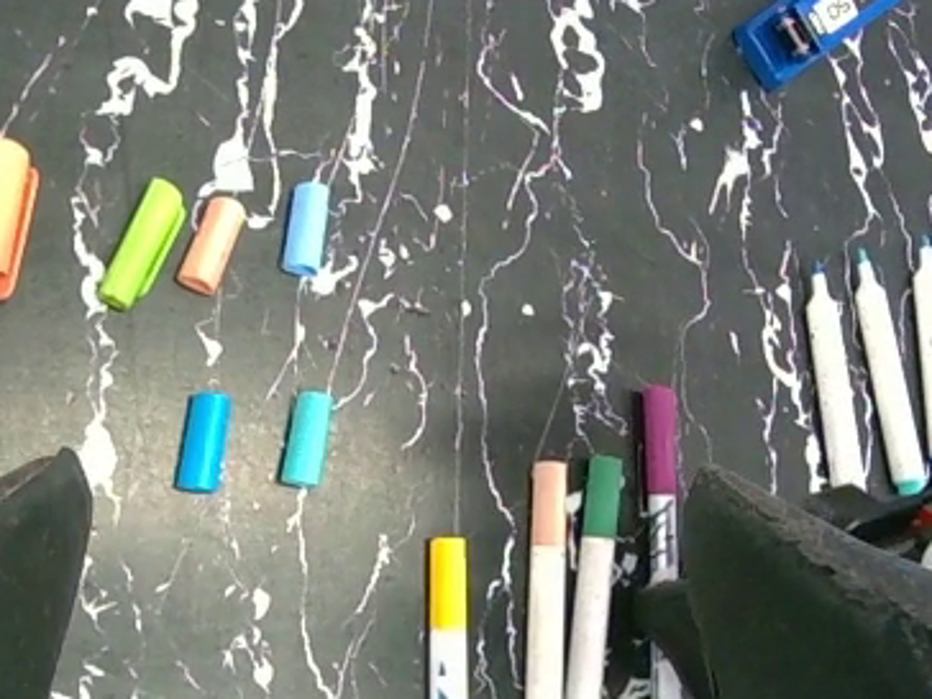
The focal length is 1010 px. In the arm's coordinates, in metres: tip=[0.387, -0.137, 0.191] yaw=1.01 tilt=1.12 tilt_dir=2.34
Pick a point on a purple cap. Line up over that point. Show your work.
Purple cap: pixel (656, 398)
Going straight down, the gripper lands at: (131, 520)
Offset right in the picture ≈ 0.195 m
Offset up in the picture ≈ 0.049 m
Picture right, in the arm's axes = (cos(yaw), sin(yaw)) = (cos(1.01), sin(1.01)) = (0.532, 0.847)
Picture up, in the arm's axes = (-sin(yaw), cos(yaw)) = (-0.847, 0.532)
Move = offset right * picture right + offset up * picture up = 0.195 * (0.532, 0.847) + 0.049 * (-0.847, 0.532) = (0.062, 0.191) m
Goal = tip + move = (0.387, -0.137) + (0.062, 0.191) = (0.449, 0.054) m
Length of the move = sqrt(0.062^2 + 0.191^2) = 0.201 m
Lined up before the move (within 0.02 m)? 0.201 >= 0.02, so no
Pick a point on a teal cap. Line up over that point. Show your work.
Teal cap: pixel (600, 521)
Going straight down, the gripper lands at: (131, 520)
Offset right in the picture ≈ 0.167 m
Offset up in the picture ≈ 0.002 m
Picture right, in the arm's axes = (cos(yaw), sin(yaw)) = (cos(1.01), sin(1.01)) = (0.532, 0.847)
Picture up, in the arm's axes = (-sin(yaw), cos(yaw)) = (-0.847, 0.532)
Move = offset right * picture right + offset up * picture up = 0.167 * (0.532, 0.847) + 0.002 * (-0.847, 0.532) = (0.087, 0.143) m
Goal = tip + move = (0.387, -0.137) + (0.087, 0.143) = (0.474, 0.006) m
Length of the move = sqrt(0.087^2 + 0.143^2) = 0.167 m
Lined up before the move (within 0.02 m)? 0.167 >= 0.02, so no
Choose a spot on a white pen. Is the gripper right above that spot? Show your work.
White pen: pixel (838, 428)
Going straight down, the gripper lands at: (131, 520)
Offset right in the picture ≈ 0.293 m
Offset up in the picture ≈ 0.043 m
Picture right, in the arm's axes = (cos(yaw), sin(yaw)) = (cos(1.01), sin(1.01)) = (0.532, 0.847)
Picture up, in the arm's axes = (-sin(yaw), cos(yaw)) = (-0.847, 0.532)
Move = offset right * picture right + offset up * picture up = 0.293 * (0.532, 0.847) + 0.043 * (-0.847, 0.532) = (0.119, 0.271) m
Goal = tip + move = (0.387, -0.137) + (0.119, 0.271) = (0.506, 0.134) m
Length of the move = sqrt(0.119^2 + 0.271^2) = 0.296 m
Lined up (within 0.02 m)? 0.296 >= 0.02, so no
